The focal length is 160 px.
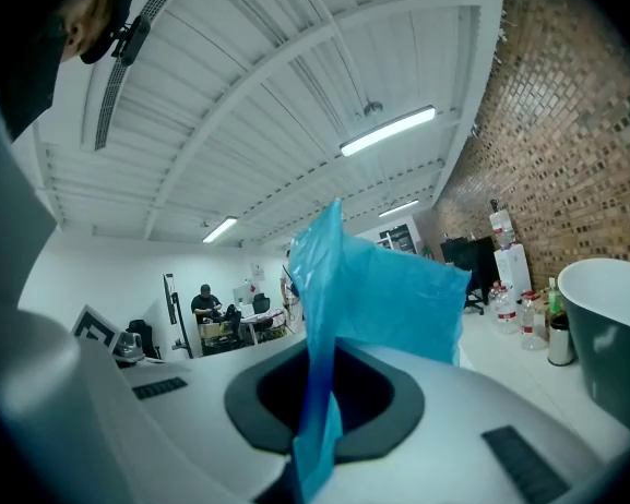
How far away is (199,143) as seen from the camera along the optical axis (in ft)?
4.360

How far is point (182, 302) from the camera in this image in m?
2.884

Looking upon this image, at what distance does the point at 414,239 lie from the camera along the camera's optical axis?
4.571m

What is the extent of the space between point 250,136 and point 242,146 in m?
0.177

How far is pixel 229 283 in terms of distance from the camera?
12.986ft

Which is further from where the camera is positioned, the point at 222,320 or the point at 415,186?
the point at 415,186

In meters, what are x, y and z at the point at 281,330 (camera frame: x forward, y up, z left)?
(3.820, -1.930, 0.855)

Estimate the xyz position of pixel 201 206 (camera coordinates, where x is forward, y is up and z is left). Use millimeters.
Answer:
(2604, 806, 2051)

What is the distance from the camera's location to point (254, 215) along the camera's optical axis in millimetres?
3204

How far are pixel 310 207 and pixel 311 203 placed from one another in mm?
219

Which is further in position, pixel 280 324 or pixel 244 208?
pixel 280 324

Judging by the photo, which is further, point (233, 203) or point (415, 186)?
point (415, 186)

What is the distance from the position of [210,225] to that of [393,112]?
12.799 feet

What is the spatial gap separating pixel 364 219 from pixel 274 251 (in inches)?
124.71

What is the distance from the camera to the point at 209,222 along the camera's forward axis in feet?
10.431

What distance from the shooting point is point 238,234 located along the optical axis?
4241mm

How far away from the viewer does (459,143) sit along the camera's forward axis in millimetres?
1672

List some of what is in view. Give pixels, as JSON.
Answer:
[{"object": "plastic bag", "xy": [361, 301]}]
